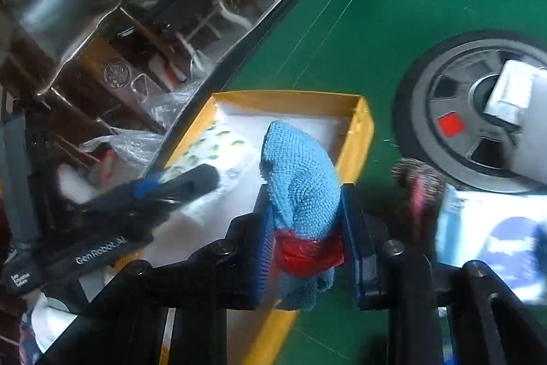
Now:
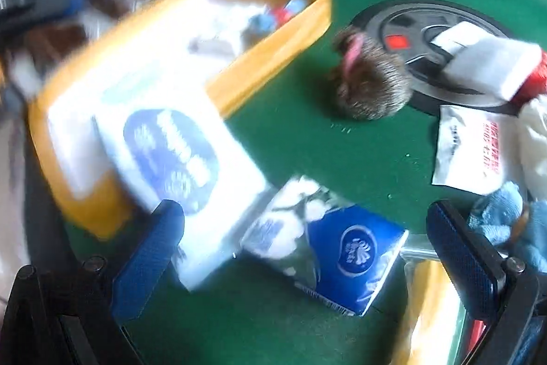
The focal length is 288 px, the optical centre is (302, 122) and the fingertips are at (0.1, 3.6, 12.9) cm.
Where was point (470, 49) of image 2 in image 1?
[531, 117]
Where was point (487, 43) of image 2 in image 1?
[544, 98]
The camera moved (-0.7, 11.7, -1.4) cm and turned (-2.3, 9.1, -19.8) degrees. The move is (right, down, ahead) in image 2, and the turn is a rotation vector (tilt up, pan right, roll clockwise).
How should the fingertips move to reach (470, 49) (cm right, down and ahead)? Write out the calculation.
Same point in image 1: (531, 117)
Lens distortion: too large to triangulate
Depth ≈ 22.9 cm
Right of the camera ≈ 15.6 cm
Down from the camera ≈ -6.8 cm
From the fingertips = (right, down, depth) - fingertips = (15.6, -6.8, 22.9) - (0.1, 3.6, 12.9) = (15.5, -10.4, 10.0) cm
Between the fingers? no
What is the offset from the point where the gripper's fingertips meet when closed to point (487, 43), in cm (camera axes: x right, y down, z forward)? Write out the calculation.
Same point in image 1: (544, 98)
Lens distortion: too large to triangulate
Depth ≈ 22.1 cm
Right of the camera ≈ 17.3 cm
Down from the camera ≈ -7.3 cm
From the fingertips = (right, down, depth) - fingertips = (17.3, -7.3, 22.1) - (0.1, 3.6, 12.9) = (17.2, -10.9, 9.2) cm
Between the fingers? no
